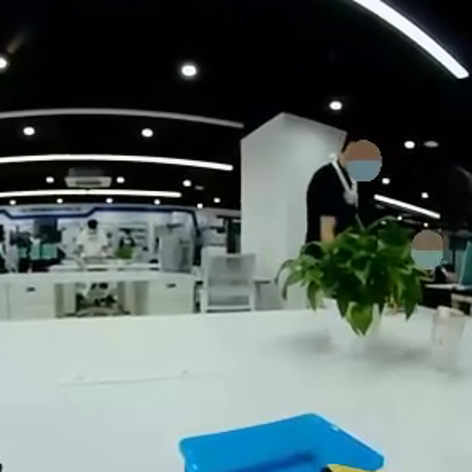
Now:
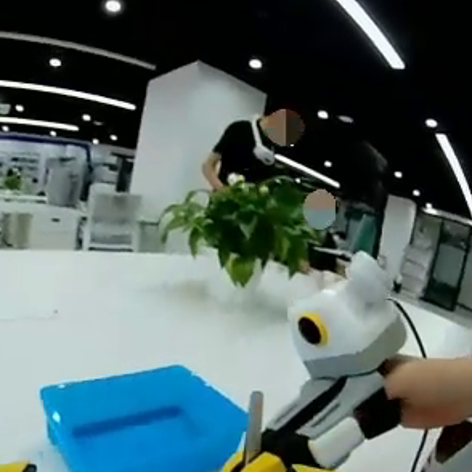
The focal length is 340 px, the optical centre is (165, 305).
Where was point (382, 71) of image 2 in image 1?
[450, 84]
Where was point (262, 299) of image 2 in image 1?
[383, 344]
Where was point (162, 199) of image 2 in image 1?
[274, 256]
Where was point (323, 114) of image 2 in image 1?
[410, 144]
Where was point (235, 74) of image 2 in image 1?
[319, 119]
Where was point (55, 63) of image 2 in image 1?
[147, 133]
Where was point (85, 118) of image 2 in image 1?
[186, 183]
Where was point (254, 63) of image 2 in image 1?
[335, 105]
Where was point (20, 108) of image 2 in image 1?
[120, 180]
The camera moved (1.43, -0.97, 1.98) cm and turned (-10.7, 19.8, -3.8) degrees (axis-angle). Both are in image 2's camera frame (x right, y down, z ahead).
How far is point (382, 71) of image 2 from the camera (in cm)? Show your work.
In image 1: (450, 84)
Lens distortion: too large to triangulate
Estimated depth ~ 215.4 cm
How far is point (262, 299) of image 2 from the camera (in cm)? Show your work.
In image 1: (383, 344)
Lens distortion: too large to triangulate
Estimated depth ~ 96.7 cm
